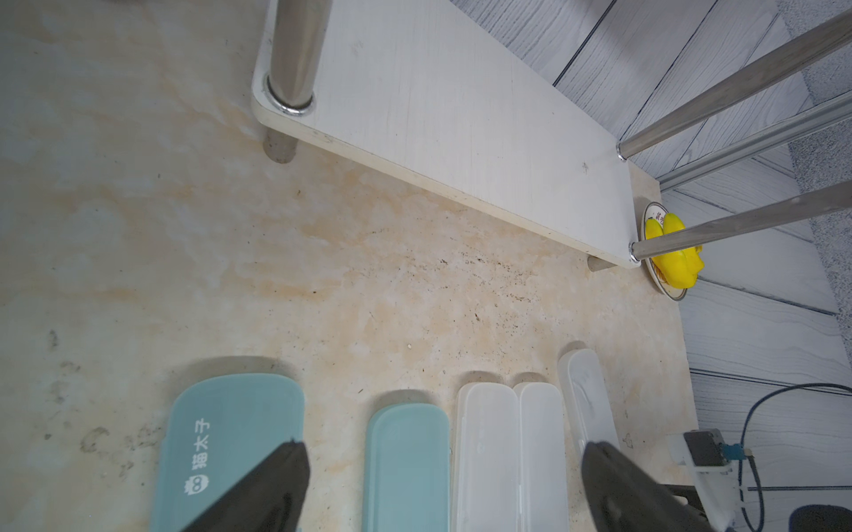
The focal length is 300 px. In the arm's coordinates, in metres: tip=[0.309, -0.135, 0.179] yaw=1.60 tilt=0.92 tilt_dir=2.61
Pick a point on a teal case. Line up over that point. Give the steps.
Teal case: pixel (246, 408)
Where the gripper would land: (313, 403)
Error right in the image ≈ -0.044 m
Error up in the image ≈ 0.001 m
Image right, in the arm's axes = (cos(yaw), sin(yaw)) = (cos(1.60), sin(1.60)) = (-0.029, 1.000)
Image up, in the arm's axes = (-sin(yaw), cos(yaw)) = (-1.000, -0.029)
Move = error right × image right + error up × image up = -0.044 × (-0.029, 1.000) + 0.001 × (-1.000, -0.029) = (0.000, -0.044) m
New position = tip + move = (0.309, -0.135) + (0.000, -0.044) = (0.309, -0.179) m
Length of the move = √(0.000² + (-0.044)²) = 0.044 m
Lined up before moving (within 0.02 m)? 0.044 ≥ 0.02, so no
